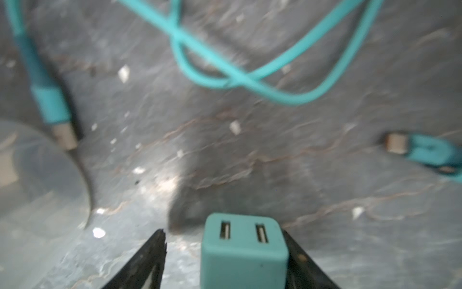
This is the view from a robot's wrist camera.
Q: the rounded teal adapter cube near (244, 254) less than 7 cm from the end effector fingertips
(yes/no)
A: Yes
